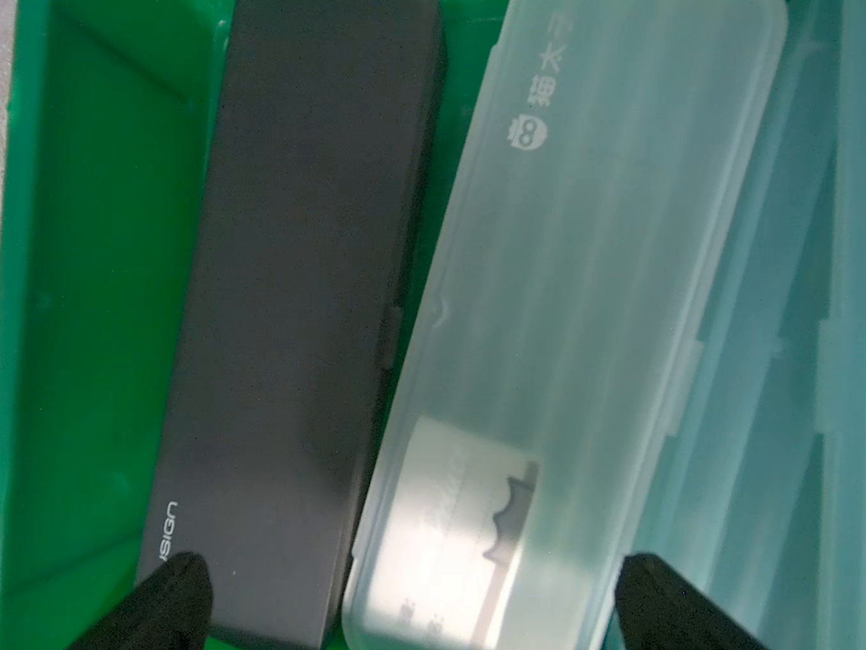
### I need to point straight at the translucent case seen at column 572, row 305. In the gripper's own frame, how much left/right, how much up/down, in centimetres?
right: 4.5, up: 3.8

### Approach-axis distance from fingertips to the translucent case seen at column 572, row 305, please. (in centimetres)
4.9

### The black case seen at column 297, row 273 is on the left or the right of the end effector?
left

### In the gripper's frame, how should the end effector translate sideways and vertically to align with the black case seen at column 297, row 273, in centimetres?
left: 3.6, up: 4.1

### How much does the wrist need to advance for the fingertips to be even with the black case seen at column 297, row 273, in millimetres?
64

